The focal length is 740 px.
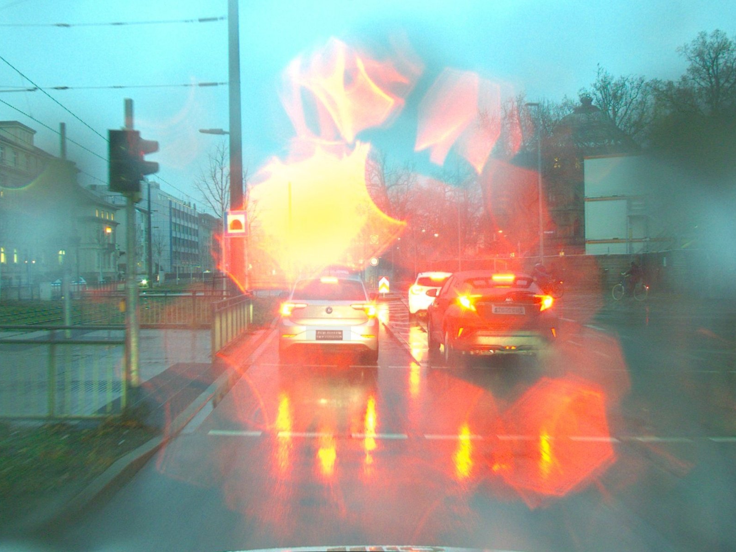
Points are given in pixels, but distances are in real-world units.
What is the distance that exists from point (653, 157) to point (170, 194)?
41397mm

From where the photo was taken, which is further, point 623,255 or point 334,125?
point 623,255

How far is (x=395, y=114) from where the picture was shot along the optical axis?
37.6m

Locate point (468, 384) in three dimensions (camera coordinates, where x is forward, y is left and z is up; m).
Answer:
(11.34, -1.52, -1.57)

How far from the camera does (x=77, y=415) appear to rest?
691 cm

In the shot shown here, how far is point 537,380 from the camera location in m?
11.2

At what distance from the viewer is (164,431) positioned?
683cm

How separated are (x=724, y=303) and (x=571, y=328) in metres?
24.5

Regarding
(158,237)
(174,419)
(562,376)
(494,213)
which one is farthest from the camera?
(158,237)

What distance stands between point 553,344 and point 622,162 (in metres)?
43.2

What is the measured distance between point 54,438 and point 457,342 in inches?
260

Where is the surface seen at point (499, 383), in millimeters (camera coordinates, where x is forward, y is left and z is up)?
(11345, -1989, -1560)

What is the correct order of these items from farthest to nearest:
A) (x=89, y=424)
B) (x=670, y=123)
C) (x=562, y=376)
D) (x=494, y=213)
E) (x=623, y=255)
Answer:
(x=670, y=123) → (x=623, y=255) → (x=494, y=213) → (x=562, y=376) → (x=89, y=424)

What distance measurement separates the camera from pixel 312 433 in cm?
1177

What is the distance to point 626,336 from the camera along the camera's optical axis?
169 feet

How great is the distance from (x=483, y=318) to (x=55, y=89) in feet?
39.9

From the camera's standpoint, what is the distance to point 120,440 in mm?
6465

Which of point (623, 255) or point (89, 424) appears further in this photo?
point (623, 255)

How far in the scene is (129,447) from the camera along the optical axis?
609 cm

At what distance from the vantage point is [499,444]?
11.2m

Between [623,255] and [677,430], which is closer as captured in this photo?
[677,430]

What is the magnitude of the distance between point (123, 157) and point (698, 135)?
227ft

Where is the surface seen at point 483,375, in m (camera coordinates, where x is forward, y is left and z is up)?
(11.36, -1.76, -1.44)
